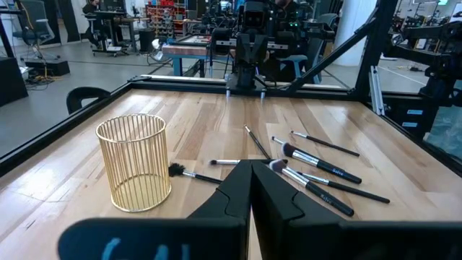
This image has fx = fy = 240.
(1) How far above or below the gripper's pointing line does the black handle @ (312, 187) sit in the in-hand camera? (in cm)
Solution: Shift 13 centimeters down to line up.
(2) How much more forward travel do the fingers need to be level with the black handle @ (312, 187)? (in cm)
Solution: About 19 centimeters, forward only.
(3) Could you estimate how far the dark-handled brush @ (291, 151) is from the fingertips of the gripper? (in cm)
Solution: I estimate 32 centimeters.
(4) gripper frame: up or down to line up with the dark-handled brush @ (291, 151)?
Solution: The gripper should go down.
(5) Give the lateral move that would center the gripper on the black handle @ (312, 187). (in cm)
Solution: Probably 10 centimeters to the right.
